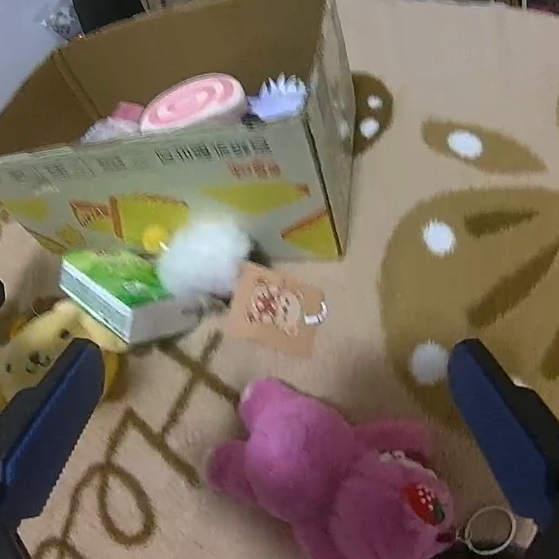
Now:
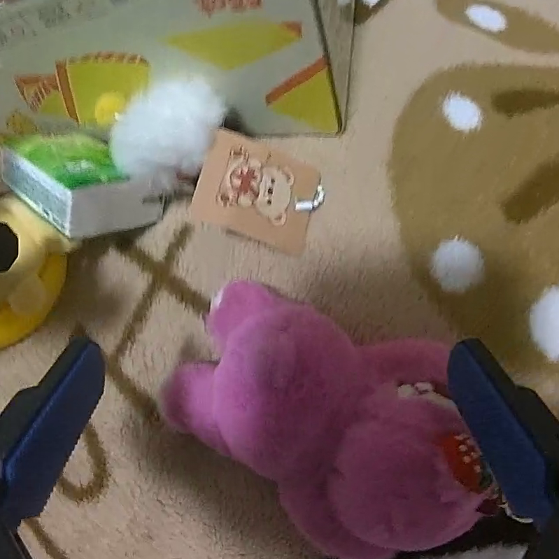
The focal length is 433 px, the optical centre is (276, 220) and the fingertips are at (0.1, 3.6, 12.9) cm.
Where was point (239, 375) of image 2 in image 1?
[263, 447]
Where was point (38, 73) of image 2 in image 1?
[91, 201]
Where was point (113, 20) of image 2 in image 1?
[161, 173]
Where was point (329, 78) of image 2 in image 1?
[331, 221]
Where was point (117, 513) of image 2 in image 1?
[161, 554]
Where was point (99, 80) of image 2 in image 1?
[146, 213]
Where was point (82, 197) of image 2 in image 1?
[138, 313]
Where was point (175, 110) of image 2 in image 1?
[211, 248]
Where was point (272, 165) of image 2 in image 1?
[286, 289]
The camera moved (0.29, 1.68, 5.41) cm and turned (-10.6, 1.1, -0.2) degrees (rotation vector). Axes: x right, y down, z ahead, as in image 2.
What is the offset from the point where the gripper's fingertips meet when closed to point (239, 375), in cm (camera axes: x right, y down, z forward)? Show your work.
Match in image 1: (263, 447)
Lens distortion: too large to triangulate
Depth by eye ≈ 12.3 cm
Right of the camera ≈ -1.1 cm
Down from the camera ≈ 4.6 cm
From the fingertips = (right, down, depth) - fingertips = (-1.1, 4.6, 12.3) - (0.1, 3.6, 12.9) = (-1.2, 1.0, -0.6) cm
Between the fingers? yes
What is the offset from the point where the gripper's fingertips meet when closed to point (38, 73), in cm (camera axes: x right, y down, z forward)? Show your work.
Match in image 1: (91, 201)
Lens distortion: too large to triangulate
Depth by eye ≈ 18.2 cm
Right of the camera ≈ -11.9 cm
Down from the camera ≈ -7.3 cm
From the fingertips = (right, down, depth) - fingertips = (-11.9, -7.3, 18.2) - (0.1, 3.6, 12.9) = (-12.0, -10.9, 5.3) cm
Between the fingers? no
